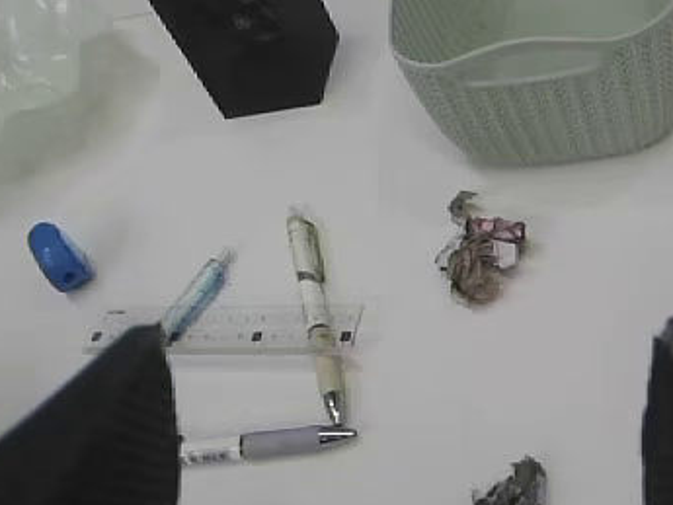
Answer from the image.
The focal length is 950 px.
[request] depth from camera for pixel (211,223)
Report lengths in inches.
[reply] 23.2
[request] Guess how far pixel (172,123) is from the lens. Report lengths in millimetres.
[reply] 669
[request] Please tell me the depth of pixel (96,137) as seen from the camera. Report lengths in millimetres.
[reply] 693
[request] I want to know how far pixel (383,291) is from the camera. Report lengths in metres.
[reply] 0.506
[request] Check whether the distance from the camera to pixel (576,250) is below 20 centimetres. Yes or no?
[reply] no
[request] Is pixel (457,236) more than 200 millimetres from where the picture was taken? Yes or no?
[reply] yes
